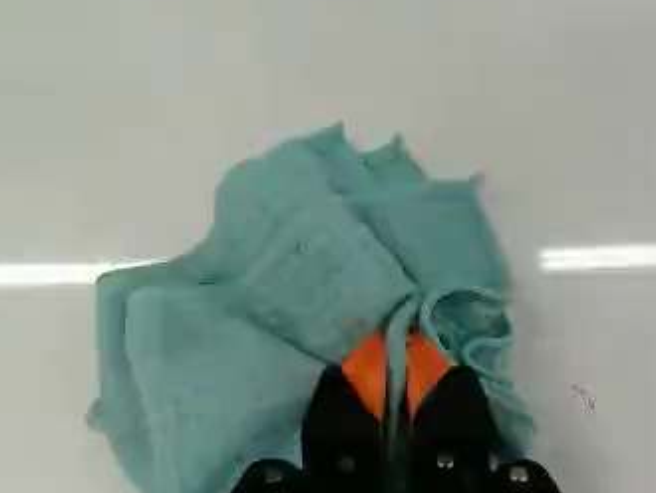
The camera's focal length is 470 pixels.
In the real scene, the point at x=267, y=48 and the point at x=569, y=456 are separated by 10.9 in, point to point.
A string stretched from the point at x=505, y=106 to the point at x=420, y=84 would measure 2.0 in.
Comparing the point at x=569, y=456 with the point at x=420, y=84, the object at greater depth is the point at x=420, y=84.
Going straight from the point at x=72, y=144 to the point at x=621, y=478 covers 12.9 in.
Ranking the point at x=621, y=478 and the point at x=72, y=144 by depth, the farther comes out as the point at x=72, y=144.
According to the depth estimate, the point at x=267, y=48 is 12.0 in from the camera.
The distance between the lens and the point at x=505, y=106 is 10.4 in.
